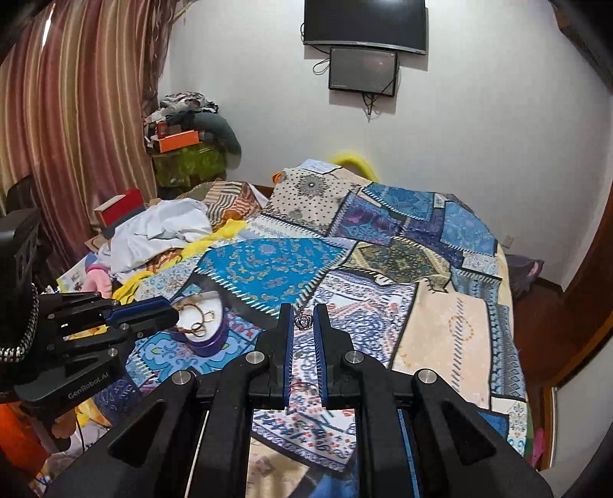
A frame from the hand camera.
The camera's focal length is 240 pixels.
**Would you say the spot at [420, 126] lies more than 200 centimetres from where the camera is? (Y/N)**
N

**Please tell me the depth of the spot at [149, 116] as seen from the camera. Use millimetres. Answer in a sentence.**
The distance from the camera to the spot at [149, 116] is 1426 millimetres.

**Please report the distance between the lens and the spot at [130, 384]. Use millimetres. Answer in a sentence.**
In this image, the depth of the spot at [130, 384] is roughly 219 millimetres.

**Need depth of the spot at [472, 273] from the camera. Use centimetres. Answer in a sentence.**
The z-distance from the camera to the spot at [472, 273] is 49 centimetres.

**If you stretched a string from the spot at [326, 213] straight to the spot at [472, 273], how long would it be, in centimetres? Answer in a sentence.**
The actual distance between the spot at [326, 213] and the spot at [472, 273] is close to 45 centimetres.

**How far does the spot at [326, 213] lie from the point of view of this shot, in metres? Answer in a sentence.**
From the lens, the spot at [326, 213] is about 0.68 metres away.

